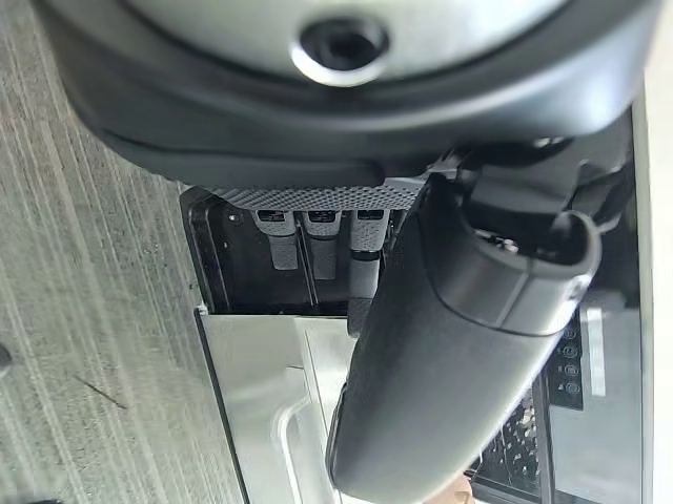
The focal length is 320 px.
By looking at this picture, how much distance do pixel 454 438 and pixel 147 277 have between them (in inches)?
25.85

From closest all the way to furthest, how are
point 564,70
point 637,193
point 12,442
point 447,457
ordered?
point 564,70, point 447,457, point 637,193, point 12,442

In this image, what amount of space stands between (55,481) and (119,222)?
43.6 centimetres

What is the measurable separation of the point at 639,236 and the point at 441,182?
1.266 feet

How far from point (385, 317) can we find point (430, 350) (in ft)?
0.039

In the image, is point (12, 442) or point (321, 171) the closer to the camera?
point (321, 171)

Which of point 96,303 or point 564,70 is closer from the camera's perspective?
point 564,70

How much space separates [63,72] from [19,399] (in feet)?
2.185

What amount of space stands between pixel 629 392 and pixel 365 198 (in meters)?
0.446

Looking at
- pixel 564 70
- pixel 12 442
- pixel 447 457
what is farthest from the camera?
pixel 12 442

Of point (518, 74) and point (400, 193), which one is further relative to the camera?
point (400, 193)

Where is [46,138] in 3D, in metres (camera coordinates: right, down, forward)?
(-0.486, -0.204, 0.503)

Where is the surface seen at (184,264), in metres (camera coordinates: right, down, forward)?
(-0.333, -0.002, 0.638)

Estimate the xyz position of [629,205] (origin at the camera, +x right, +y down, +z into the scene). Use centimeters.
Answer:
(28.9, -6.2, 32.7)

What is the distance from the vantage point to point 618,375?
36.8 cm

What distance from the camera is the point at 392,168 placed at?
0.202ft

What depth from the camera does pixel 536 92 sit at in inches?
1.81

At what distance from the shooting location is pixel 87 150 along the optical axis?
1.764ft

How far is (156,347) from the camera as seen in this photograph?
0.603 metres

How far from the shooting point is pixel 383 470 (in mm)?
85

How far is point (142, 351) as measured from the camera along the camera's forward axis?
587 millimetres

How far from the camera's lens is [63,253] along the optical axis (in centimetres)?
51.6

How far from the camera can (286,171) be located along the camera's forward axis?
0.064m
